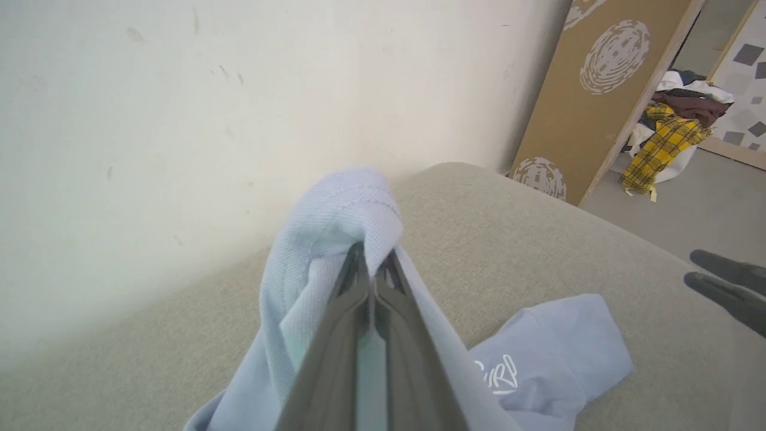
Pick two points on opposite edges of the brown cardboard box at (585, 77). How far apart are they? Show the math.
Actual size ≈ 26.9 cm
Opposite edges: (552, 59), (643, 108)
Size in the image = sqrt((643 - 552)^2 + (108 - 59)^2) = 103 px
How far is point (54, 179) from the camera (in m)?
0.31
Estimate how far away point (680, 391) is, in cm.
26.4
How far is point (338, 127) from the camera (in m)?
0.51
